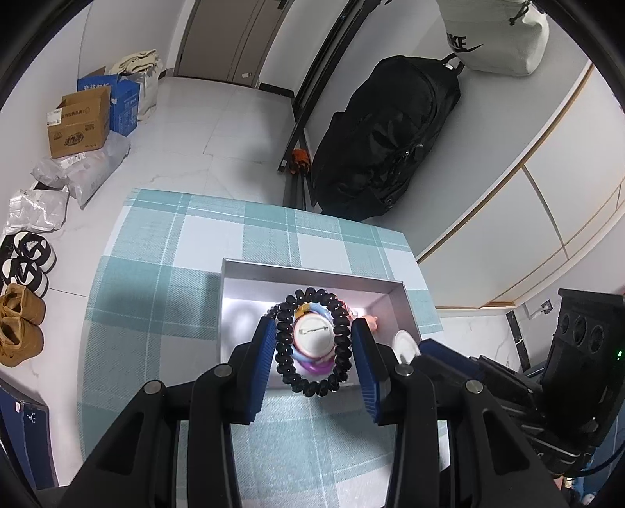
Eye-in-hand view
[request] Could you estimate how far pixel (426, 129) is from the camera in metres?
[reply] 0.37 m
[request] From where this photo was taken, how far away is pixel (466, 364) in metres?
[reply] 0.14 m
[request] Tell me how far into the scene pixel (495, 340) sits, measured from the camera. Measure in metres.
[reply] 1.15 m
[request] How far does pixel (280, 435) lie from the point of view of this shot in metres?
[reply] 0.17 m
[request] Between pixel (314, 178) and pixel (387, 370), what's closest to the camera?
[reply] pixel (387, 370)
